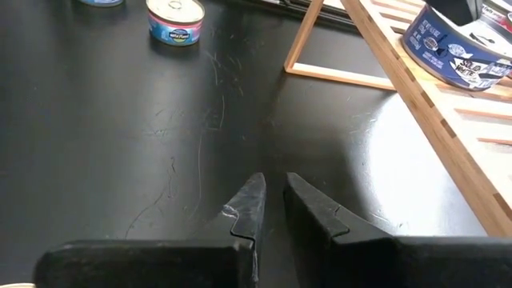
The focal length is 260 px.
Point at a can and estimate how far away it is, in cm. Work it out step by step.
Position in the image: (177, 15)
Opposite edges: (150, 23), (201, 23)
Size in pixels = 201 − 150 = 51 px
Actual size ≈ 7.6 cm
Distance = focal length × actual size / size in pixels = 260 × 7.6 / 51 = 38.7 cm
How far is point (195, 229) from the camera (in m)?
0.249
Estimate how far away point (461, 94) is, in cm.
20.3
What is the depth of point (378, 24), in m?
0.241
